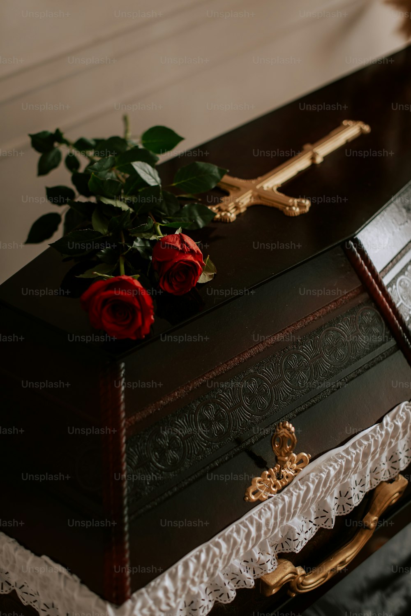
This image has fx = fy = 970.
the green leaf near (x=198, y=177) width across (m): 0.033
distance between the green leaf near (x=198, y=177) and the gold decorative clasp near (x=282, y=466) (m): 0.329
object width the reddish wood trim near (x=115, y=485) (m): 0.020
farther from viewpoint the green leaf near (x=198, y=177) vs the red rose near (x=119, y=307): green leaf
